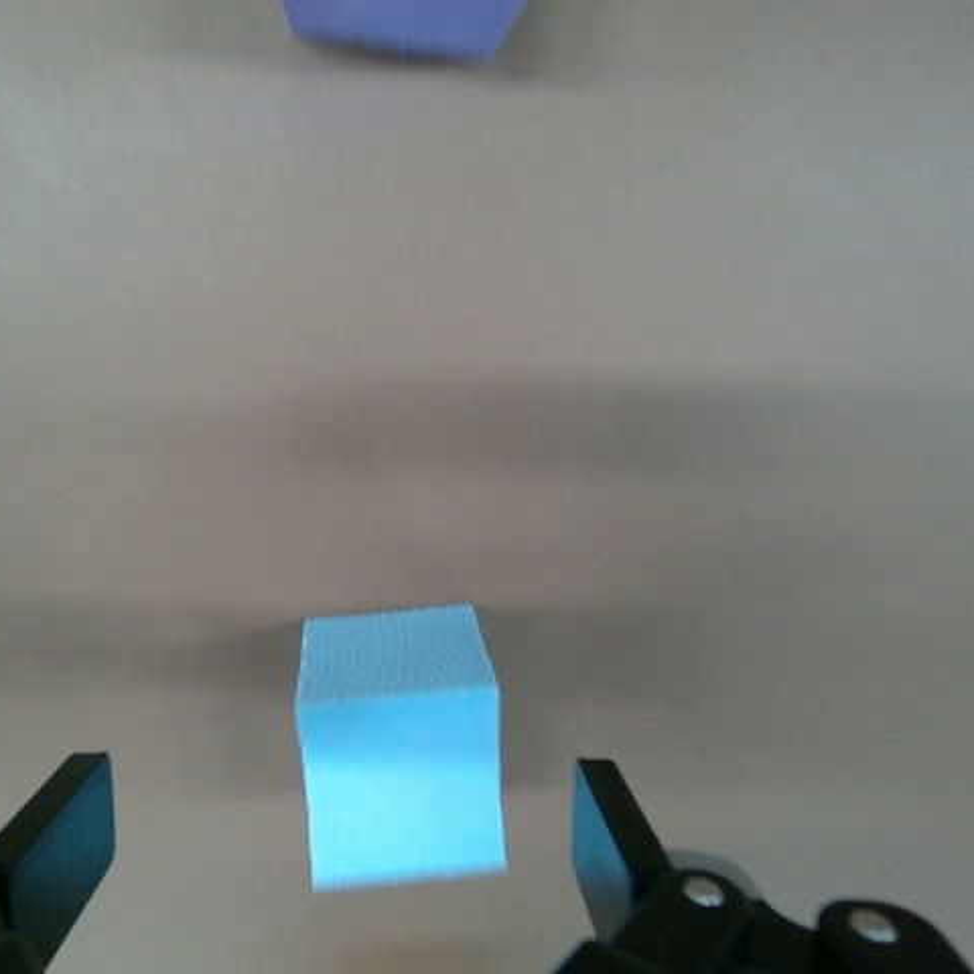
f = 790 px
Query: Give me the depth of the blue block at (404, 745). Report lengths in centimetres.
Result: Depth: 22.6 cm.
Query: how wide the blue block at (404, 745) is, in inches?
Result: About 2.3 in across.
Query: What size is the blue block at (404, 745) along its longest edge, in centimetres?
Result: That's around 8.4 cm.
